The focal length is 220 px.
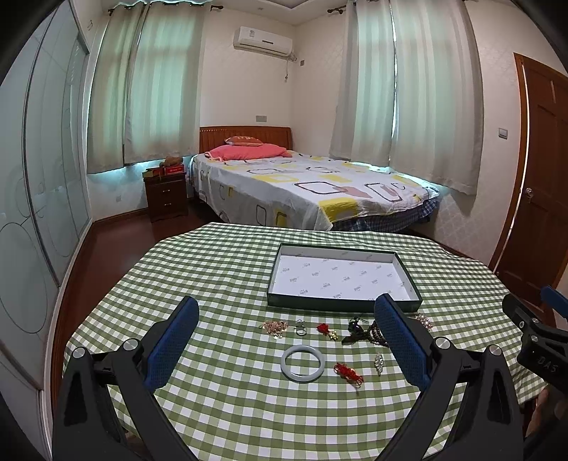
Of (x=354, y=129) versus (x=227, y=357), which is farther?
(x=354, y=129)

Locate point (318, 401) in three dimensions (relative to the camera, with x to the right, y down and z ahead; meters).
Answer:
(0.045, 0.233, 0.241)

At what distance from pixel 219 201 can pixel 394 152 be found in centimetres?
165.2

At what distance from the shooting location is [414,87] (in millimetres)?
1361

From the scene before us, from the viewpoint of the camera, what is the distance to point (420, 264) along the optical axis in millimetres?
574

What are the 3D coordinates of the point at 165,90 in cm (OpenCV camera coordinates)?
(-135.5, -163.7, 172.4)

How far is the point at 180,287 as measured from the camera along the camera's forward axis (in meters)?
0.45

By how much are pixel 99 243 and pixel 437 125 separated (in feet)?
10.68

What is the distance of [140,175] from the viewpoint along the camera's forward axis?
1994 millimetres

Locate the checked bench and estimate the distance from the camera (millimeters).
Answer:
[220,269], 524 millimeters

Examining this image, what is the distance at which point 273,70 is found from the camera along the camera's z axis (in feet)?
7.98

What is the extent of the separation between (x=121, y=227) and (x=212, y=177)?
1.24m

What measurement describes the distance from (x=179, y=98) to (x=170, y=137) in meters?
0.48

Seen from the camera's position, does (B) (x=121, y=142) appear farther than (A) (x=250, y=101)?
No

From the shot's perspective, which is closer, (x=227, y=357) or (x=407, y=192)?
(x=227, y=357)

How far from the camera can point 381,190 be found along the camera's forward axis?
125.8cm

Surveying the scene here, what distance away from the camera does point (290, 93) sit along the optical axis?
274.2 cm

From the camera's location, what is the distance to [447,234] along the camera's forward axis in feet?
5.22
